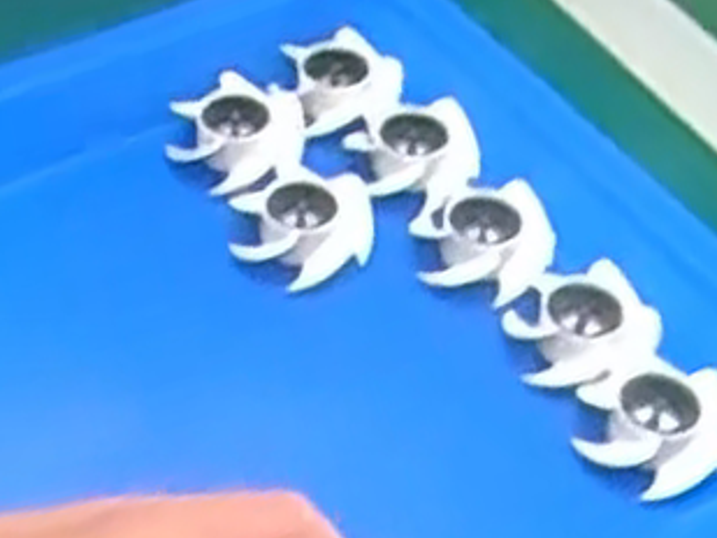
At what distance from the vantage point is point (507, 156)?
0.579 meters

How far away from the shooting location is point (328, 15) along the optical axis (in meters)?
0.569

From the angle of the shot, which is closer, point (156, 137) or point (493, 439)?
point (493, 439)

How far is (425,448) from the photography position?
497 mm

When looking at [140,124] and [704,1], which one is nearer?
[140,124]

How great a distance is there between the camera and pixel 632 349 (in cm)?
48.5

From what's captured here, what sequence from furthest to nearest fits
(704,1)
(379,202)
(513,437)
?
1. (704,1)
2. (379,202)
3. (513,437)

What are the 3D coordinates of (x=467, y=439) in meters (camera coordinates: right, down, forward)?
(0.033, 0.051, 0.492)

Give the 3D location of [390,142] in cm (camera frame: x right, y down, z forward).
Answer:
(1.1, -4.2, 54.6)

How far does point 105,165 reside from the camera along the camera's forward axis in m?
0.544

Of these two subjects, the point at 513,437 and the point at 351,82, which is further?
the point at 351,82

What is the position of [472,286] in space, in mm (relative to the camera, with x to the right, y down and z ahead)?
(35, 5, 508)

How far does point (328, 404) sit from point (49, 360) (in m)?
0.098

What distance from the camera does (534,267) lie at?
1.652 ft

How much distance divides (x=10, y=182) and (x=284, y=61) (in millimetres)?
107

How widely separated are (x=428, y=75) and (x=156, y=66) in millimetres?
97

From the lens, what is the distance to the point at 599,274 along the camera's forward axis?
495 mm

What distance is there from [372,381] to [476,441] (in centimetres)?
4.0

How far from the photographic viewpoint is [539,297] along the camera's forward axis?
1.615 feet

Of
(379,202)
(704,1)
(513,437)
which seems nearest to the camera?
(513,437)

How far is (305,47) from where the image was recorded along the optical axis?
1.861 feet

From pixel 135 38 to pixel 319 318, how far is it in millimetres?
119

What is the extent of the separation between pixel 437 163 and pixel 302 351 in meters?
0.076
